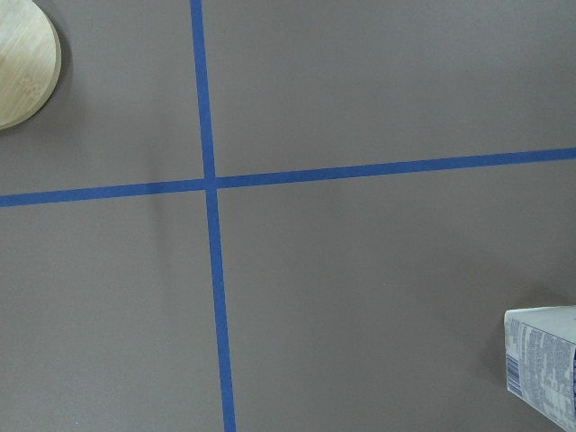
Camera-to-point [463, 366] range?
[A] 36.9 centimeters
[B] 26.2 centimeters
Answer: [A]
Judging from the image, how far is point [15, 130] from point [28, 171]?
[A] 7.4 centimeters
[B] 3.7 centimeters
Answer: [B]
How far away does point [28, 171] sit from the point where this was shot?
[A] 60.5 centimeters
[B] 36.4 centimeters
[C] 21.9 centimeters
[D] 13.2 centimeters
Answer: [B]
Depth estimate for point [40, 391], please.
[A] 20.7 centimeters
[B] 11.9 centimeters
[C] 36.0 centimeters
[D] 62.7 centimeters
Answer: [C]
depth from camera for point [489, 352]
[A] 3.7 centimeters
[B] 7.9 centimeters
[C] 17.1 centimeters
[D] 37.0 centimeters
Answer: [D]
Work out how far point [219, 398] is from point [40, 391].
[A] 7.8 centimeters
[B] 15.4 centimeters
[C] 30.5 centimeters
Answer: [B]
